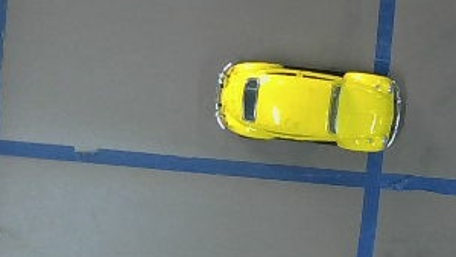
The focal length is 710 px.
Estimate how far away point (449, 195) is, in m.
0.452
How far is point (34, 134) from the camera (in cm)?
45.0
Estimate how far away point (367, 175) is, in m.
0.452
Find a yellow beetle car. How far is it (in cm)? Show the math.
Pixel: (263, 99)
Endpoints: (216, 96), (400, 116)
Span in pixels = √((400 - 216)² + (116 - 96)²) = 185 px
Actual span ≈ 11.3 cm
Depth = focal length × actual span / span in pixels = 710 × 11.3 / 185 = 43.4 cm
